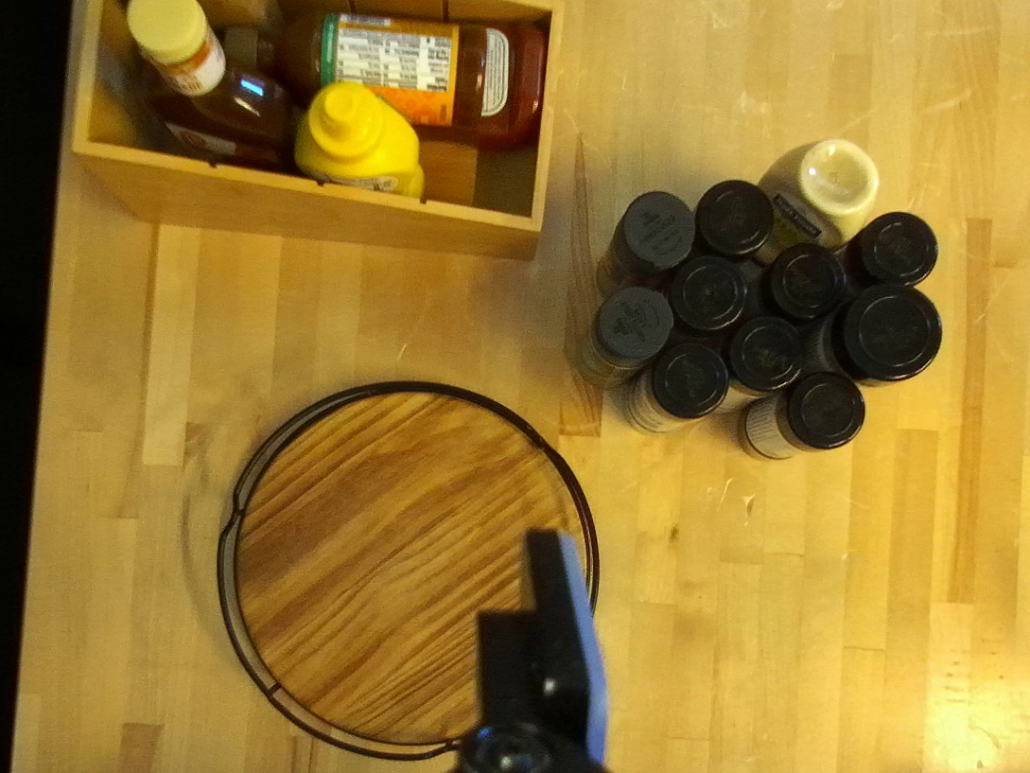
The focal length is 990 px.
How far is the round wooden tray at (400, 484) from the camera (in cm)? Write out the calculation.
Actual size ~ 24.4 cm
Edges: (267, 693), (521, 420)
Size in pixels = sqrt((521 - 267)**2 + (693 - 420)**2) = 373 px
Depth = focal length * actual size / size in pixels = 990 * 24.4 / 373 = 64.8 cm
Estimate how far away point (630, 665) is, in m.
0.667
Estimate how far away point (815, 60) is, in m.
0.675
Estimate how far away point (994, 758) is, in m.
0.665
